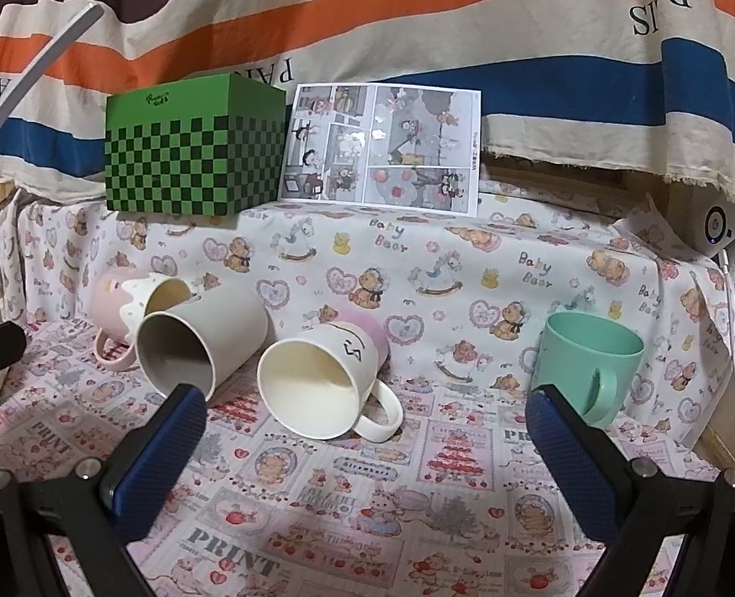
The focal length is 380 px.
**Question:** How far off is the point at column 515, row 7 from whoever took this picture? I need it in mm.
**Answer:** 278 millimeters

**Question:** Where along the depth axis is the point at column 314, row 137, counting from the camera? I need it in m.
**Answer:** 0.412 meters

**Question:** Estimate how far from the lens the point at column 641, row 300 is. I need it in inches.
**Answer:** 11.5 inches

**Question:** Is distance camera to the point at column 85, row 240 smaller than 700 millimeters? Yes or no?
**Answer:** Yes

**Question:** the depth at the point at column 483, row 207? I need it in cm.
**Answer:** 39.7 centimeters

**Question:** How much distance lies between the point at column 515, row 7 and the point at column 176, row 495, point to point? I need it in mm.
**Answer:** 509 millimeters

